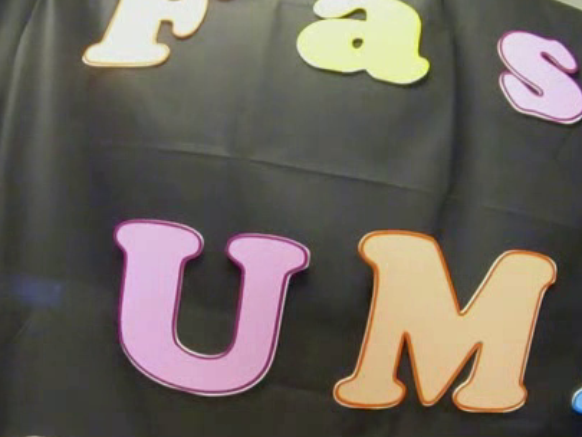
The distance between the lens and point (62, 433) is 24.9 inches.
The camera is separated from point (107, 321) by 26.3 inches.
The actual distance between point (335, 381) and point (447, 311) is close to 8.3 inches.
The camera sees point (125, 199) at a depth of 27.6 inches.
Point (545, 282) is at a depth of 26.5 inches.
The distance from point (125, 199) to point (62, 433) is 18.7 inches.
